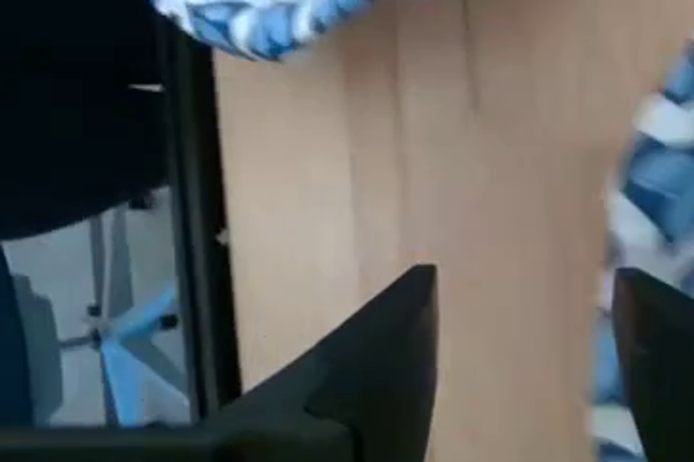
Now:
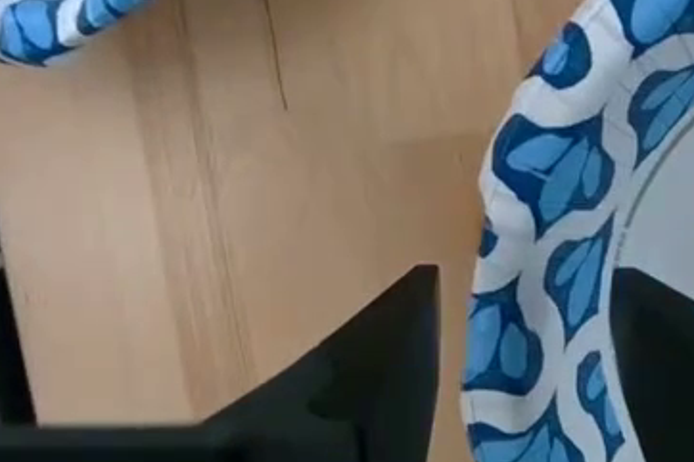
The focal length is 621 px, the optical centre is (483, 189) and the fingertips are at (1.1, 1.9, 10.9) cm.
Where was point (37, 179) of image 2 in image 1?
[261, 166]
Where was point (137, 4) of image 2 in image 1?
[359, 5]
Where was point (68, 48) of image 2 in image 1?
[300, 45]
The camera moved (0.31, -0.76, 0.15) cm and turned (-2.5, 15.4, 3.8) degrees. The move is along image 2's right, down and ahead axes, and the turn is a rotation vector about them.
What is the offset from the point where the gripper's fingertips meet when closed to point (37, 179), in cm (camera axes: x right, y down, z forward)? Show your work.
Same point in image 1: (261, 166)
Lens distortion: small
Corrected for the turn = (261, 166) rotated by (2.5, -15.4, -3.8) degrees = (44, 156)
Parallax in y = 156 − 179 = -23 px
Pixels from centre = 156 − 189 = -33 px
Depth = (focal length × move down − pixels from centre × move ahead) ÷ parallax = (621 × (-0.76) − (-33) × 0.15) ÷ (-23) = (-471.96 − (-4.95)) ÷ (-23) = -467.01 ÷ (-23) = 20.3 cm
Right of the camera ≈ -14.8 cm
Down from the camera ≈ -0.3 cm
From the fingertips = (right, down, depth) − fingertips = (-14.8, -0.3, 20.3) − (1.1, 1.9, 10.9) = (-15.9, -2.2, 9.4) cm
Is that point where the fingertips would close? no
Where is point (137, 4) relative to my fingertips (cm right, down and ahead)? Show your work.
Same point in image 1: (359, 5)
Lens distortion: small
Corrected for the turn = (359, 5) rotated by (2.5, -15.4, -3.8) degrees = (152, -30)
Parallax in y = -30 − 4 = -34 px
Pixels from centre = -30 − 189 = -219 px
Depth = (focal length × move down − pixels from centre × move ahead) ÷ parallax = (621 × (-0.76) − (-219) × 0.15) ÷ (-34) = (-471.96 − (-32.85)) ÷ (-34) = -439.11 ÷ (-34) = 12.9 cm
Right of the camera = (x − centre x) × depth ÷ focal length = (137 − 483) × 12.9 ÷ 621 = -7.2 cm
Down from the camera = (y − centre y) × depth ÷ focal length = (4 − 189) × 12.9 ÷ 621 = -3.8 cm
From the fingertips = (right, down, depth) − fingertips = (-7.2, -3.8, 12.9) − (1.1, 1.9, 10.9) = (-8.3, -5.7, 2.0) cm
Is that point where the fingertips would close? no
